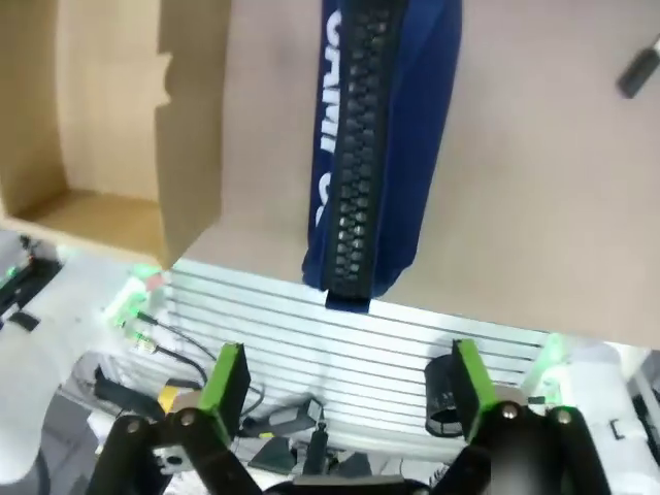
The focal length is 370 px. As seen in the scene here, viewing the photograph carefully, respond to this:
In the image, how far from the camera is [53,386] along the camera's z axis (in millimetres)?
353

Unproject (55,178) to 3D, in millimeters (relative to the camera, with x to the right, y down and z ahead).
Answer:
(-267, -74, 285)

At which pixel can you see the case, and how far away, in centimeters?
[376,134], 15.7 centimeters

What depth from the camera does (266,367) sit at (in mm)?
592

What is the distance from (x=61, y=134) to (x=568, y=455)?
416 mm

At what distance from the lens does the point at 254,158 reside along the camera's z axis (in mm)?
266

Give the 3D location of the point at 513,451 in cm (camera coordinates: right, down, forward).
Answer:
(4.7, 5.1, 7.8)

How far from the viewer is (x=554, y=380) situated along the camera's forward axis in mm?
476

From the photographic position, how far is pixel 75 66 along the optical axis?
0.792 feet

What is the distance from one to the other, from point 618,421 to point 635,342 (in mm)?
158

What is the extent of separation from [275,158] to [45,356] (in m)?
0.378

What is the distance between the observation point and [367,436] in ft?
2.151

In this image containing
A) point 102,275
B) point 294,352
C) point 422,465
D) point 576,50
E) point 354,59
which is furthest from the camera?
point 422,465

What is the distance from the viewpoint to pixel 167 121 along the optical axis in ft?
0.609

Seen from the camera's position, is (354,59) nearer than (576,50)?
Yes

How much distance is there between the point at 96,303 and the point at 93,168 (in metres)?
0.240

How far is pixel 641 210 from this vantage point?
228mm
